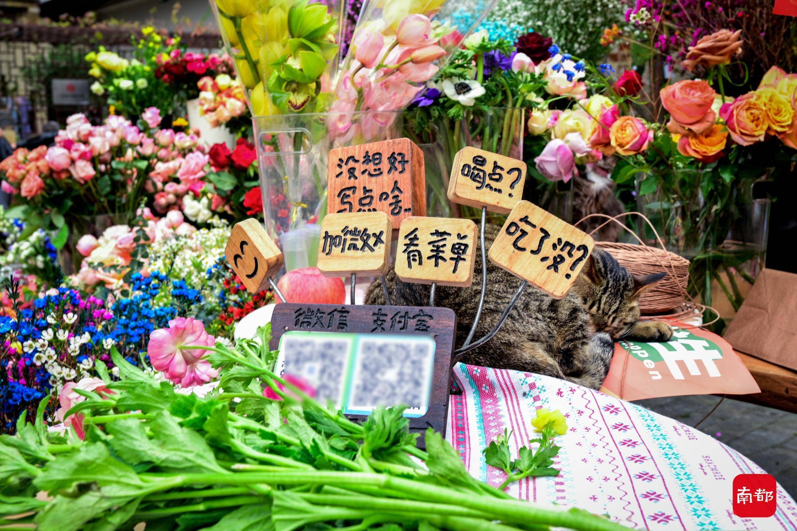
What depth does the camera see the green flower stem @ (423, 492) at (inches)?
22.4 in
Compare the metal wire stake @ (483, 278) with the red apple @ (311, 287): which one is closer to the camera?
The metal wire stake
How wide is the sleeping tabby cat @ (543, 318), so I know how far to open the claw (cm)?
18.6 cm
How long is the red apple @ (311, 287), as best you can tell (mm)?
81 mm
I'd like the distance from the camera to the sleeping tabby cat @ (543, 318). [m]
1.010 m
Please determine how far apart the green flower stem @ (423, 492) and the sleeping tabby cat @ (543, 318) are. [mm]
479 mm
